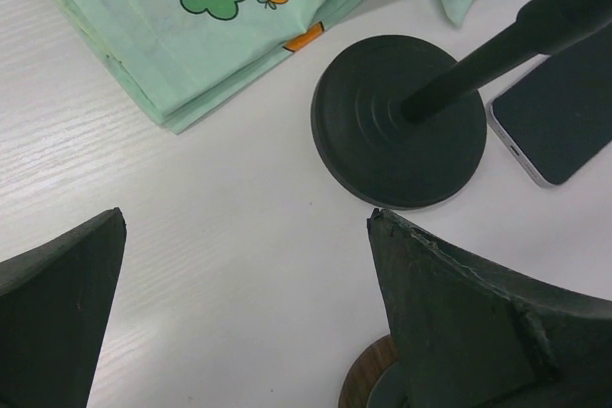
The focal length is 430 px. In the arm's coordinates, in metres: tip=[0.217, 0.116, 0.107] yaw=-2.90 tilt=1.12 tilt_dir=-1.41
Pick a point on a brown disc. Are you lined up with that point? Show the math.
Brown disc: at (364, 379)
Where the gripper would land if lowered vertically: (218, 238)
Offset right in the picture ≈ 0.080 m
Offset up in the picture ≈ -0.076 m
Picture right, in the arm's axes = (cos(yaw), sin(yaw)) = (cos(-2.90), sin(-2.90)) = (-0.971, -0.239)
Picture up, in the arm's axes = (-sin(yaw), cos(yaw)) = (0.239, -0.971)
Move = offset right · picture right + offset up · picture up = 0.080 · (-0.971, -0.239) + (-0.076) · (0.239, -0.971) = (-0.096, 0.055) m
Goal = tip + move = (0.217, 0.116) + (-0.096, 0.055) = (0.121, 0.171) m
Length of the move = √((-0.096)² + 0.055²) = 0.111 m
Lined up (within 0.02 m)? 0.111 ≥ 0.02, so no
